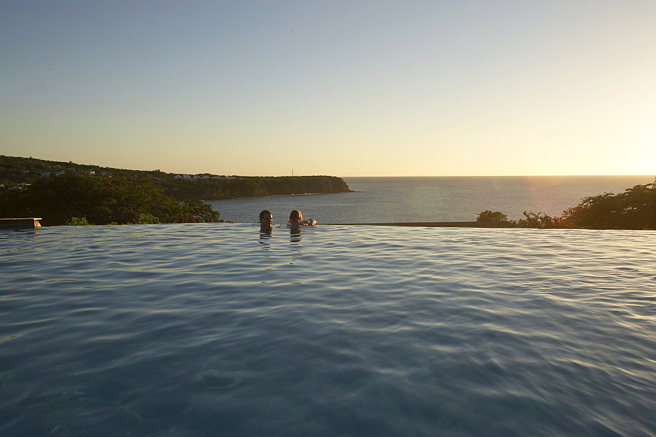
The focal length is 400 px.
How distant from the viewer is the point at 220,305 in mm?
6461

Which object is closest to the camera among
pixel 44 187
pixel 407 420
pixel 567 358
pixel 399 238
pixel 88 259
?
pixel 407 420

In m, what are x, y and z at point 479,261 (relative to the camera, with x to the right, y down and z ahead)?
(3.85, 1.09, 10.23)

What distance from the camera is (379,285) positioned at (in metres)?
7.71

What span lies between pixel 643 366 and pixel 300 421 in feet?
12.1

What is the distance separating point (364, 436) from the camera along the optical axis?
3123 millimetres

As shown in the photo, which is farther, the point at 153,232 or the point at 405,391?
the point at 153,232

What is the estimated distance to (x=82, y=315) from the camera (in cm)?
599

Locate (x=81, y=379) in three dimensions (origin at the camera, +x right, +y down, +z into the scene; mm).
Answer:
(-2461, 1605, 4008)

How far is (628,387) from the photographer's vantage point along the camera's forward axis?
3.84 m

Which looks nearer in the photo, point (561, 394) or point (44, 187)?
point (561, 394)

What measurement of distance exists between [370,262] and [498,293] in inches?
147

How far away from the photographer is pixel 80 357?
4.54 metres

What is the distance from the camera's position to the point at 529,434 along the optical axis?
3125 millimetres

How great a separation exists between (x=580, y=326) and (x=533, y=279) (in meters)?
2.84

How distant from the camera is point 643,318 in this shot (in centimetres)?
576

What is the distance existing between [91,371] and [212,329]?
151 cm

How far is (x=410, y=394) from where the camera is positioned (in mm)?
3746

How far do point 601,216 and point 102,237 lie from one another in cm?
2739

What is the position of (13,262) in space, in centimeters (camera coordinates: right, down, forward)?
(-793, 112, 1013)

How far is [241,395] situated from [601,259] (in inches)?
400

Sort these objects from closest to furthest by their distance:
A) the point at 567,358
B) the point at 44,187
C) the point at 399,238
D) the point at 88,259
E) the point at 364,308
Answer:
the point at 567,358 → the point at 364,308 → the point at 88,259 → the point at 399,238 → the point at 44,187

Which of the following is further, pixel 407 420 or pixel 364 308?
pixel 364 308
